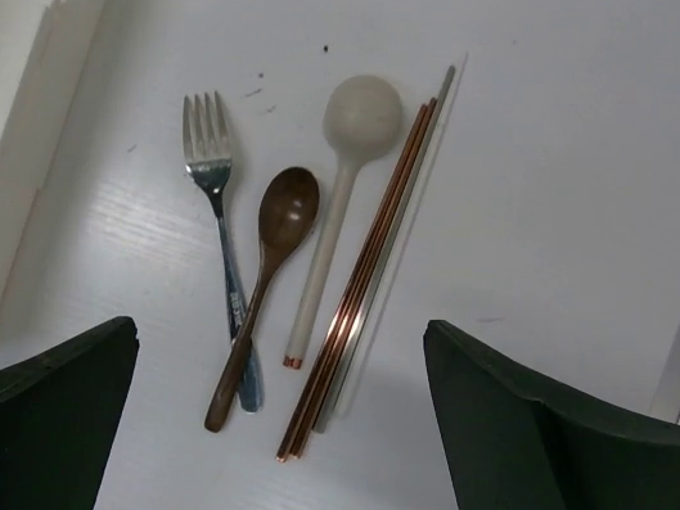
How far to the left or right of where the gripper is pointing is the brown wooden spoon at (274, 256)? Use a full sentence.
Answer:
Measured left/right from the fingertips, the brown wooden spoon at (274, 256) sits 0.9 centimeters to the left.
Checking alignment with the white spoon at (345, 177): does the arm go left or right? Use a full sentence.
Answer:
To line up with the white spoon at (345, 177), the gripper must shift right.
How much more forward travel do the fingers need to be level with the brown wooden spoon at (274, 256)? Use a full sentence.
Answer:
The fingertips would draw even with the brown wooden spoon at (274, 256) after a forward move of 11.2 centimeters.
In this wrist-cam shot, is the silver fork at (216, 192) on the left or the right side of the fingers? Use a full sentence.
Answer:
The side of the gripper that the silver fork at (216, 192) is on is the left.
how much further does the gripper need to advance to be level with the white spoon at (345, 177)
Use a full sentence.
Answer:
To be level with the white spoon at (345, 177), the gripper must still advance 15.4 centimeters.
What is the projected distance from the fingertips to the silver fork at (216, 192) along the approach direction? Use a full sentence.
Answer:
The along-axis distance from the fingertips to the silver fork at (216, 192) works out to 13.7 centimeters.
